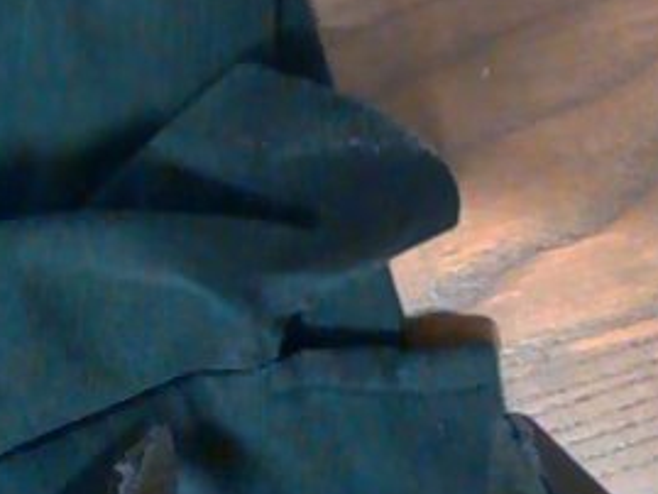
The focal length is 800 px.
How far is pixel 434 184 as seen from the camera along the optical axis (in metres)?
0.159

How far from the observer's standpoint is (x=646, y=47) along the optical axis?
6.12 inches

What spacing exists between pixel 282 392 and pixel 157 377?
2.7 cm

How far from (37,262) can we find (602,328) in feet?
0.388

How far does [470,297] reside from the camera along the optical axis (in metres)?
0.165

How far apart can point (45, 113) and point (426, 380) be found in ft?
0.324

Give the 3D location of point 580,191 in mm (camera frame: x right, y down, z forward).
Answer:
(51, -11, 160)

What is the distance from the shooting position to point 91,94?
6.62 inches

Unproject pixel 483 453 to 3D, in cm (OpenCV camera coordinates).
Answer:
(3.1, 4.2, 16.5)

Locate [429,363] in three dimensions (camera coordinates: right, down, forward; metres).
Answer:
(0.020, 0.023, 0.164)

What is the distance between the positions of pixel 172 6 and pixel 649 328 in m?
0.118

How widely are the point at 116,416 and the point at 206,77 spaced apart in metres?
0.075

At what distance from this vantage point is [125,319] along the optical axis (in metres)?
0.169

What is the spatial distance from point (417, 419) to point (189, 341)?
5.0 cm

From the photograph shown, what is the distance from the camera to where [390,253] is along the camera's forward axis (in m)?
0.158

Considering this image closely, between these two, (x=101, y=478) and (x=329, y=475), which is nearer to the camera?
(x=101, y=478)

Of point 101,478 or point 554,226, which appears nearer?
point 101,478

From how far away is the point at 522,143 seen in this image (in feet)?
0.526

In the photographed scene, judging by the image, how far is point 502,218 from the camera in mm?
163

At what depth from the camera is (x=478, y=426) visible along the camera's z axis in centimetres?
16.5
